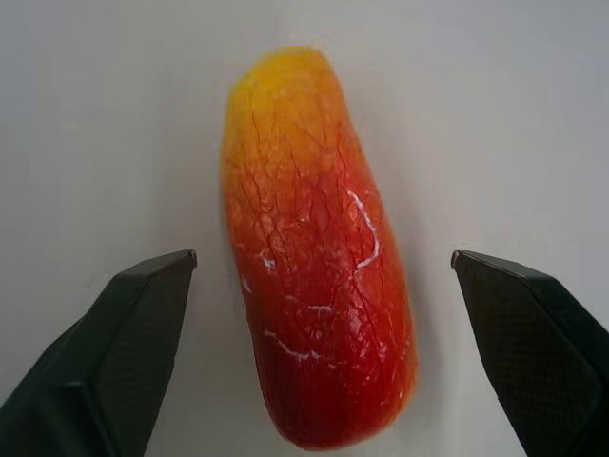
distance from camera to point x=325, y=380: 7.6 cm
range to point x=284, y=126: 8.8 cm
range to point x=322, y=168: 8.5 cm
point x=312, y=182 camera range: 8.4 cm
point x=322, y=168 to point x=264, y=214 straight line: 1.7 cm
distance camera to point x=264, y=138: 8.8 cm
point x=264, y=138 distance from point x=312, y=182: 1.6 cm
